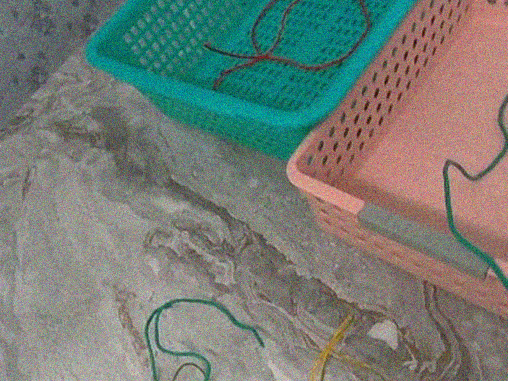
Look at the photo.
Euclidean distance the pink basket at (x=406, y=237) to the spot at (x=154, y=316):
21.5 cm
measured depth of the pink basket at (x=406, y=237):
30.5 cm
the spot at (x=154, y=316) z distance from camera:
40.9 cm
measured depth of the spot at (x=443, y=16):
46.2 cm
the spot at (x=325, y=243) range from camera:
41.0 cm
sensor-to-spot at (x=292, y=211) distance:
43.8 cm
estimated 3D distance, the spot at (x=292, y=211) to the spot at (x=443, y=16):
21.1 cm
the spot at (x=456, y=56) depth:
49.0 cm
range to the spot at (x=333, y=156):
40.0 cm
